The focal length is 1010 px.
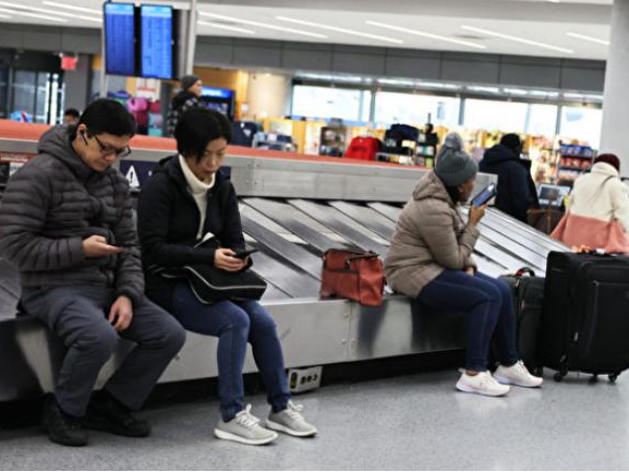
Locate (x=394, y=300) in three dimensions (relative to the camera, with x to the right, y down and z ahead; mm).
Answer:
(455, 368, 5798)

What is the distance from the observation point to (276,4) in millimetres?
18568

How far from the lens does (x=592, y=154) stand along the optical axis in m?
20.2

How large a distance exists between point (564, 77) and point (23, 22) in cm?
1428

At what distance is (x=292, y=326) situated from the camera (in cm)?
515

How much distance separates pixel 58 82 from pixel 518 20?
837 inches

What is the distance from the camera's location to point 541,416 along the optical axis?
209 inches

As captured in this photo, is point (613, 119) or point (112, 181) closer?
point (112, 181)

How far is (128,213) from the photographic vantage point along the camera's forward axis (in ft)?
13.7

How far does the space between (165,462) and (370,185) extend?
15.6 ft

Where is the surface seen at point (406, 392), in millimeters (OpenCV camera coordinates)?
(505, 866, 5590)

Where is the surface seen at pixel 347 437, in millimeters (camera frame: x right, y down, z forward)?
(145, 894, 4495)

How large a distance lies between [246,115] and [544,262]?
21.0 meters

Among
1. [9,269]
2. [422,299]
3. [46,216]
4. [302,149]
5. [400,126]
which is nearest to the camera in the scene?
[46,216]

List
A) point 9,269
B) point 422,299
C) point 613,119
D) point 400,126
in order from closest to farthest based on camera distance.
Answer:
1. point 9,269
2. point 422,299
3. point 613,119
4. point 400,126

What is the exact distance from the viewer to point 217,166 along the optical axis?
4335 millimetres

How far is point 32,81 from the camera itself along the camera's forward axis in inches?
1340

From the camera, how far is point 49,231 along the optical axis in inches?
154

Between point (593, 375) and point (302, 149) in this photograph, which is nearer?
point (593, 375)

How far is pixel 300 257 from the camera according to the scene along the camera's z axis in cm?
638

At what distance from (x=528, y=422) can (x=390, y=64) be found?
2059 centimetres

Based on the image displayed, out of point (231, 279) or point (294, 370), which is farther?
point (294, 370)

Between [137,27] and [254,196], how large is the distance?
481 centimetres
